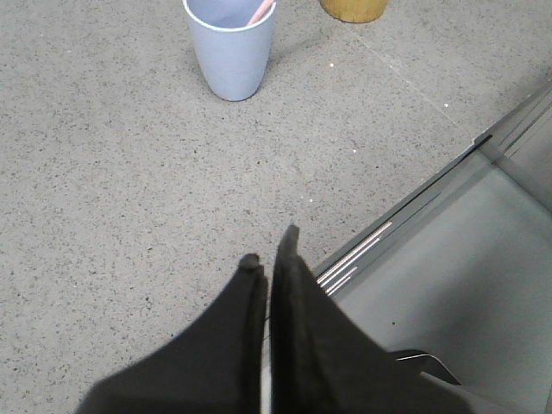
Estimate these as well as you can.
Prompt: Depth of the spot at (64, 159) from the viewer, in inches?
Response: ~15.6 in

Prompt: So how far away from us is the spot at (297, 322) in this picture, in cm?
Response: ~7.9 cm

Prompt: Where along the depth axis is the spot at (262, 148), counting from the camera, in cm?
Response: ~41.4 cm

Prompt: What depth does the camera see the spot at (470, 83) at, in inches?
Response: ~18.4 in

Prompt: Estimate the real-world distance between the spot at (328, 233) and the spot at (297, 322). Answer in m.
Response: ~0.300 m

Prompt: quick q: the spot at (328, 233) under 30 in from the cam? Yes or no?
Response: yes

